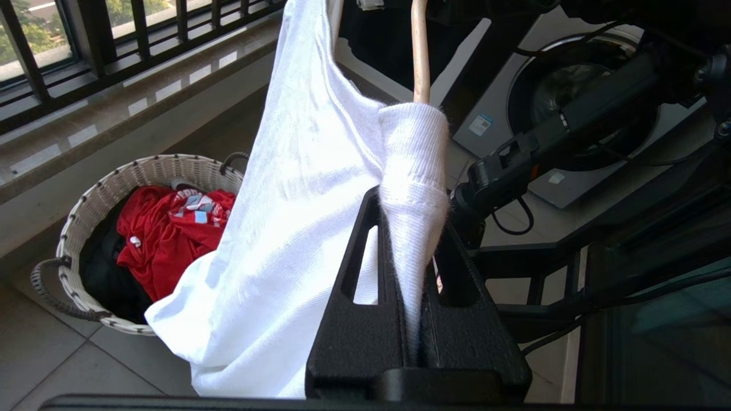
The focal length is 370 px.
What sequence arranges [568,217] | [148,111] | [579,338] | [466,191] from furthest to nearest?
[568,217] > [579,338] > [148,111] > [466,191]

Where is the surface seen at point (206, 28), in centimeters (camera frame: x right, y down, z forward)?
(-46.0, -52.6, 106.0)

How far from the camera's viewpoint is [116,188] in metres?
0.737

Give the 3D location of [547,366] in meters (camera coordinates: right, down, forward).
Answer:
(0.616, 0.530, 1.242)

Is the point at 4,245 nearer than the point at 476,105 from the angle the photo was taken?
Yes

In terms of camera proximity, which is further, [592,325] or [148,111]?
[592,325]

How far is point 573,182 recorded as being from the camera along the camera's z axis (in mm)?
1618

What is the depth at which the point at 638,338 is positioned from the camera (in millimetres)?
1302

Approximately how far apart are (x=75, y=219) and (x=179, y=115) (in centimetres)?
46.7

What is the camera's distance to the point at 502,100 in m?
1.443

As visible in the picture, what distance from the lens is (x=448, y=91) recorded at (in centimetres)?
153.4

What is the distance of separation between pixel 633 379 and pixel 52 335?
1.655 meters

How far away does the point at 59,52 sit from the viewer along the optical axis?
0.825m

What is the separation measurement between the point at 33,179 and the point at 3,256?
0.656 ft

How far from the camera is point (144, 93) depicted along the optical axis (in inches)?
36.55

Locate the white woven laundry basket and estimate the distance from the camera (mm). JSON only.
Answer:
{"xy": [142, 171], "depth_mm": 768}

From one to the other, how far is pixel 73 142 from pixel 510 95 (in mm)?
1357

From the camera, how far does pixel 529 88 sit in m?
1.391
